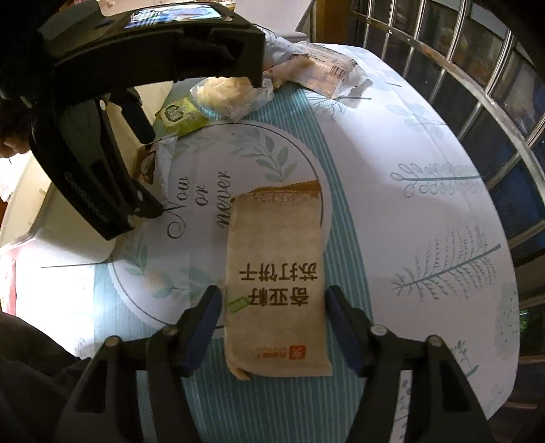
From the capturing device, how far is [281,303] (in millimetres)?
114

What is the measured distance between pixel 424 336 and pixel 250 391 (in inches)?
4.91

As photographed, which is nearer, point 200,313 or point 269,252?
point 200,313

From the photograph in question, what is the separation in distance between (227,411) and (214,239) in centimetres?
12.2

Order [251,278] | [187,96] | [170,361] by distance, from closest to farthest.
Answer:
[170,361] < [251,278] < [187,96]

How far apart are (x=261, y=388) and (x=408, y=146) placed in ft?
0.809

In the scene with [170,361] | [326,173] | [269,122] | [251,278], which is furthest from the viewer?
[269,122]

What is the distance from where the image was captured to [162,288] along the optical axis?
0.132 meters

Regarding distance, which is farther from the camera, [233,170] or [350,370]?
[233,170]

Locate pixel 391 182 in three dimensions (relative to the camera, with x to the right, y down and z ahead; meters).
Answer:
(0.099, -0.044, 0.152)

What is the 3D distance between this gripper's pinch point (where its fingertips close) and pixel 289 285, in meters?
0.017

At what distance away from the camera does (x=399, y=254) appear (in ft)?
0.427

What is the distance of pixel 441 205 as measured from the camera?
0.465 feet

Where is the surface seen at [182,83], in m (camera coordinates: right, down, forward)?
(-0.146, -0.242, 0.246)

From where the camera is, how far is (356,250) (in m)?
0.134

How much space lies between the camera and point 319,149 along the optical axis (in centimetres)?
16.8

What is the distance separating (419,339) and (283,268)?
0.111 metres

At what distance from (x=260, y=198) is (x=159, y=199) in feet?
0.308

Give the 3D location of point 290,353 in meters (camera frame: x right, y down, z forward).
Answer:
(0.009, 0.068, 0.105)

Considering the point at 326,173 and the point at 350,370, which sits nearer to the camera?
the point at 350,370

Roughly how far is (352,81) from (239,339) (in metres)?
0.285

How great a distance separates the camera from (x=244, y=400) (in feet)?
0.334

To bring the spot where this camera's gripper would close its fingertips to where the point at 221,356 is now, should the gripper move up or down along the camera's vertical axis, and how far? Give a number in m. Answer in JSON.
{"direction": "down", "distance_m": 0.041}

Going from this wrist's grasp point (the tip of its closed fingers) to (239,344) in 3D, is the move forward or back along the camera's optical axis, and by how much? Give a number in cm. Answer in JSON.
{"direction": "back", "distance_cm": 2.2}

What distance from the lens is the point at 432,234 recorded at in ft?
0.437

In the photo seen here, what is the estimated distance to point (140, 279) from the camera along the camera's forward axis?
0.135 meters

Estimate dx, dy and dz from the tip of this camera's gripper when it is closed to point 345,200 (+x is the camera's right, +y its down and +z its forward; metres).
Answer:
(0.053, -0.062, 0.019)
